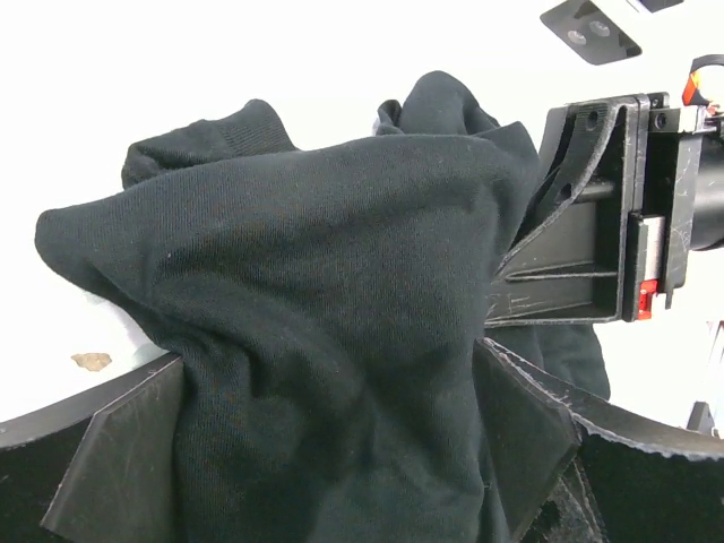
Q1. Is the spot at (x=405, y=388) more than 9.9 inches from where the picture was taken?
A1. no

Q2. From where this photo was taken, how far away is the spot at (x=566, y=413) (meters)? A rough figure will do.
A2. That's 0.08 meters.

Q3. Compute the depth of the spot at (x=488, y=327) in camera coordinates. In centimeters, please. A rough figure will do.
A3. Around 22 centimeters.

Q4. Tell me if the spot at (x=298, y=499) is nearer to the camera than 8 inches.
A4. yes

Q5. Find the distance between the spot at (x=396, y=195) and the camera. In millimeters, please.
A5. Roughly 135 millimeters from the viewpoint.

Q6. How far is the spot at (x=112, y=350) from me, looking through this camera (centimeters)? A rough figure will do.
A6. It's roughly 13 centimeters from the lens.

